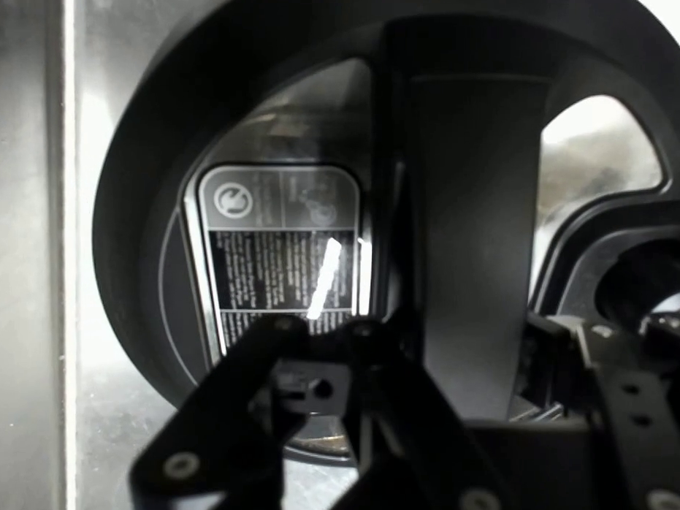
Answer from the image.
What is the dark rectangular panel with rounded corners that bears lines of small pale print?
A printed label
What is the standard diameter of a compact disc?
12 centimetres
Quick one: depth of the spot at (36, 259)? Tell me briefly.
Maybe 277 mm.
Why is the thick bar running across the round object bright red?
The bar is not red; it is black or dark grey.
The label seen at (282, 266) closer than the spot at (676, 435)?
No
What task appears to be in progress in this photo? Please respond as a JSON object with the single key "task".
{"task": "positioning the gripper over a round black lid or cover with a central bar"}
